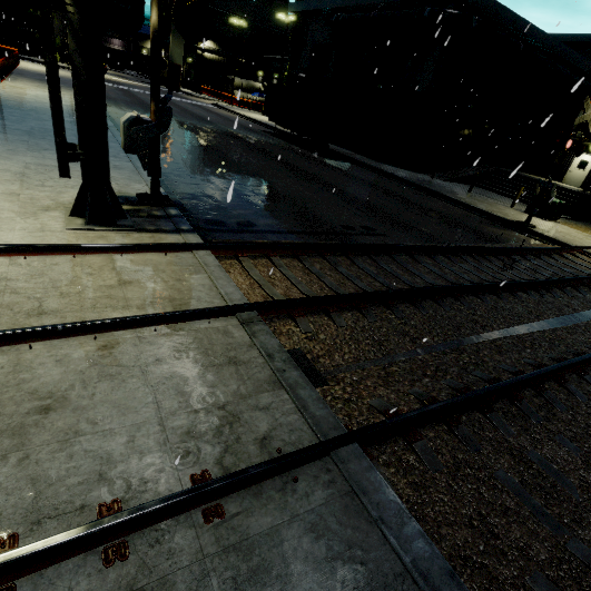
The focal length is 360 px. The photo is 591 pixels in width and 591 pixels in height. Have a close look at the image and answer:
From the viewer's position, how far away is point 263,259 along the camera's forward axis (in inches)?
278

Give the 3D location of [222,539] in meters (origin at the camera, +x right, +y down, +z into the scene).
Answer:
(-0.50, 1.67, 2.34)

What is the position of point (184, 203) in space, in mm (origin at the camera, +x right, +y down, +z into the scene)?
(-2914, -2389, 9568)

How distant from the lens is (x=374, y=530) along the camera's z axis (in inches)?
102

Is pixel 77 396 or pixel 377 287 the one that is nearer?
pixel 77 396

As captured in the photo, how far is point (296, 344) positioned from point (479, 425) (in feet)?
7.99

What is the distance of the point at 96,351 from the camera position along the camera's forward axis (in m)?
3.70

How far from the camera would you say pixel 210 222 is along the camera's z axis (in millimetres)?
8721

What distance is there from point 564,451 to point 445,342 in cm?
228

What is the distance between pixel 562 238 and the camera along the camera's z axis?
51.4 feet

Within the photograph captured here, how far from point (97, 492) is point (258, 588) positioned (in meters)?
1.30

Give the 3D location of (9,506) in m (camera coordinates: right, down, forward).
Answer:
(-1.87, 1.39, 2.27)

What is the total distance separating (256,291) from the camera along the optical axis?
233 inches

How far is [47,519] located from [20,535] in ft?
0.48

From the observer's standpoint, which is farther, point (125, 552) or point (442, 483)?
point (442, 483)

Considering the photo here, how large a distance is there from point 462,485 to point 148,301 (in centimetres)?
419

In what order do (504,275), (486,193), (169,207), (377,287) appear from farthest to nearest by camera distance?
(486,193) → (504,275) → (169,207) → (377,287)

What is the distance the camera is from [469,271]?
9.29 m

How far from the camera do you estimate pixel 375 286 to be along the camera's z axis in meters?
7.13

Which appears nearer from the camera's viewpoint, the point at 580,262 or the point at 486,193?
the point at 580,262

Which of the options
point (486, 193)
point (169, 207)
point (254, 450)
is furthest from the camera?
point (486, 193)

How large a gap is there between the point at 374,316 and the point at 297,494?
363 cm

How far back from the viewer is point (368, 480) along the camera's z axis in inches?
116
